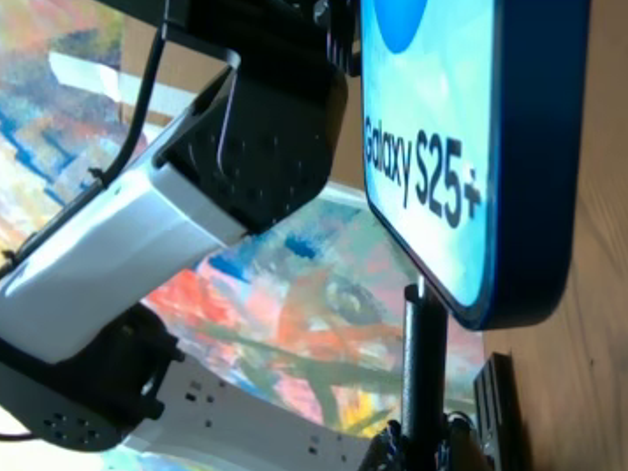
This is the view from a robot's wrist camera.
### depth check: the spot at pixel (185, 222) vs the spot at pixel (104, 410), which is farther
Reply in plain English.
Between the spot at pixel (185, 222) and the spot at pixel (104, 410), the object deeper in the scene is the spot at pixel (104, 410).

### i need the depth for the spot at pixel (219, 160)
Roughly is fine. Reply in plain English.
The spot at pixel (219, 160) sits 24 centimeters from the camera.

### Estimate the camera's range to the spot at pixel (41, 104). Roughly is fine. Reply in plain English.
From where the picture was taken, the spot at pixel (41, 104) is about 99 centimeters away.

